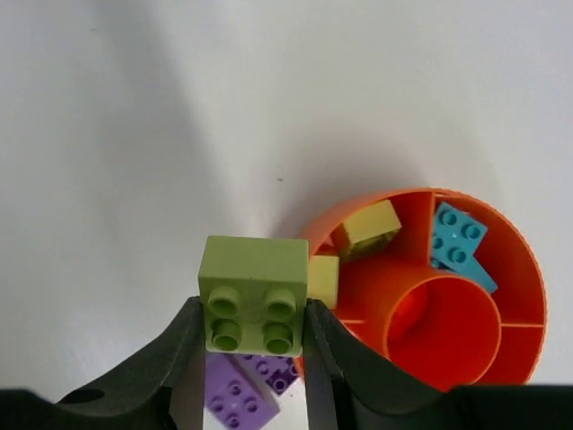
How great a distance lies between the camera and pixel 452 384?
23.6cm

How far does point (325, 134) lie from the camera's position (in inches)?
13.19

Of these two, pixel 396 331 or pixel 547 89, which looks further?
pixel 547 89

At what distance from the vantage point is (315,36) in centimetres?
33.2

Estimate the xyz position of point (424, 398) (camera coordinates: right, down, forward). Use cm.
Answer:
(2.1, 2.8, 6.9)

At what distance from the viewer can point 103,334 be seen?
316mm

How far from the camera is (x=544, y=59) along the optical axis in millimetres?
357

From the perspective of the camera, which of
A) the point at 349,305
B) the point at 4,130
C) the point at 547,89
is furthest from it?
the point at 547,89

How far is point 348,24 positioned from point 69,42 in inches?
7.64

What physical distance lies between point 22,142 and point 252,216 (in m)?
0.166

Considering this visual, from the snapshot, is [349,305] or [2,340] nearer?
[349,305]

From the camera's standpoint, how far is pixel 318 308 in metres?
0.131

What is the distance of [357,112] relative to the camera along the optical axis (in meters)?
0.338

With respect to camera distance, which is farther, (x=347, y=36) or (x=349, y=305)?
(x=347, y=36)

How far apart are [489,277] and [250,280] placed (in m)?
0.217

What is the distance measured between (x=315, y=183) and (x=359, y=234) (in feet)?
0.261

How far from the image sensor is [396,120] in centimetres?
34.2

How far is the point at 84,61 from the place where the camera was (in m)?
0.309

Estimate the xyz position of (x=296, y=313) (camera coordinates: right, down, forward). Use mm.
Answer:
(3, 30, 136)

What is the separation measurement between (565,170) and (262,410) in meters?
0.293

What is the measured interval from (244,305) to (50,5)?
28.1 cm

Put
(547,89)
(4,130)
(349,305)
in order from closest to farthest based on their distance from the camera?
(349,305)
(4,130)
(547,89)

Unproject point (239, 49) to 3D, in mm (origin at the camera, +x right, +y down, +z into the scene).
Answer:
(-33, -116, 324)
